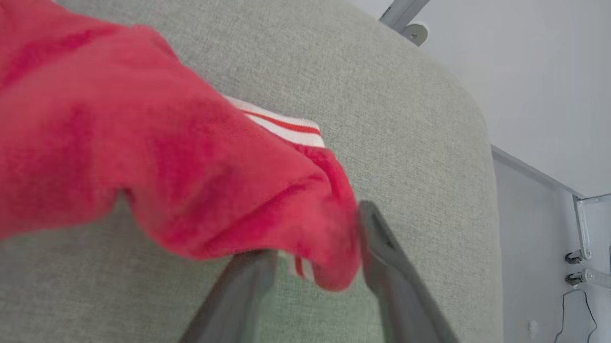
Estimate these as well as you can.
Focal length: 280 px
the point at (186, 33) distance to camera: 174 millimetres
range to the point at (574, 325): 806 millimetres
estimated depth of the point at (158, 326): 126 millimetres
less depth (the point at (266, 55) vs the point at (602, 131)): the point at (266, 55)
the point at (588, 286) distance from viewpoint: 875 millimetres
